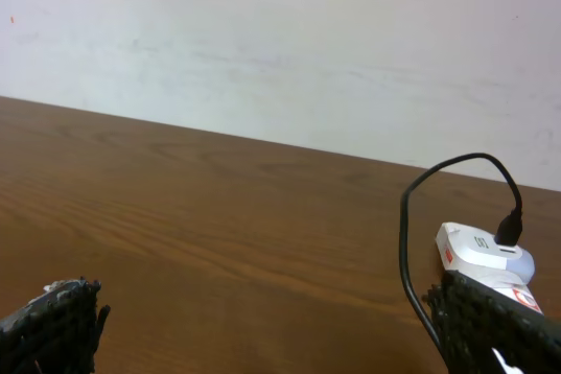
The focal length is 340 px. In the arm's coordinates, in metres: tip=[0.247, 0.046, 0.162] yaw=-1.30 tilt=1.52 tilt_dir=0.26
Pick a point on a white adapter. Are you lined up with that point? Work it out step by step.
White adapter: pixel (497, 264)
Spot straight below the gripper: below the picture
Error right in the picture ≈ 0.227 m
Error up in the picture ≈ 0.171 m
Picture right, in the arm's axes = (cos(yaw), sin(yaw)) = (cos(-1.30), sin(-1.30)) = (0.267, -0.964)
Picture up, in the arm's axes = (-sin(yaw), cos(yaw)) = (0.964, 0.267)
Move = error right × picture right + error up × picture up = 0.227 × (0.267, -0.964) + 0.171 × (0.964, 0.267) = (0.225, -0.173) m
Target = tip + move = (0.247, 0.046) + (0.225, -0.173) = (0.472, -0.127) m
Distance to move = √(0.225² + (-0.173)²) = 0.284 m
Lined up (within 0.02 m)? 0.284 ≥ 0.02, so no
